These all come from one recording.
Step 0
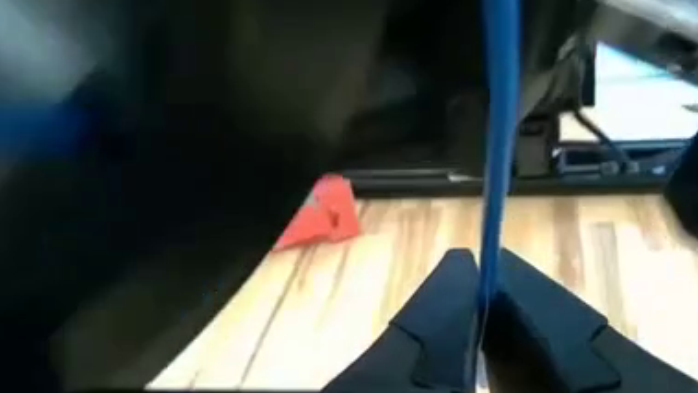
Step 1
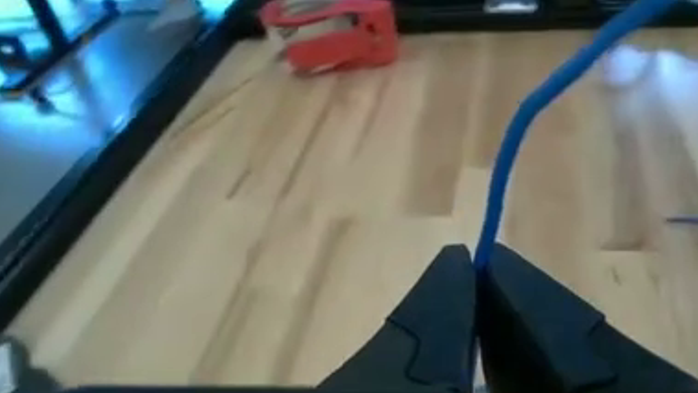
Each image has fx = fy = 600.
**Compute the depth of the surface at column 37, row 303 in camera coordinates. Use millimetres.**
422mm

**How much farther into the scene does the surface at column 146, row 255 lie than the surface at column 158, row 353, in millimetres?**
69mm

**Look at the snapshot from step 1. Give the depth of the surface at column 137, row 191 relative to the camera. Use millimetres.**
501mm

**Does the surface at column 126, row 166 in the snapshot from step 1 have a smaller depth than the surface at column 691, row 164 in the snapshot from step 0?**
no

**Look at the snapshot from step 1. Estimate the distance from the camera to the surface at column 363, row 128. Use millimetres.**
512mm

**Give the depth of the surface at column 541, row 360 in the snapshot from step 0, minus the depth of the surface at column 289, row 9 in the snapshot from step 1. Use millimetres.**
-532mm

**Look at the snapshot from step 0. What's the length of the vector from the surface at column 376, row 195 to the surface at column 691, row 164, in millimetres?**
552mm

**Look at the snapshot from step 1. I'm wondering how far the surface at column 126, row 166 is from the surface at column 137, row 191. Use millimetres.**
34mm

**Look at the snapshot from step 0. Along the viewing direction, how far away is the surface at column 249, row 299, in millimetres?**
552mm

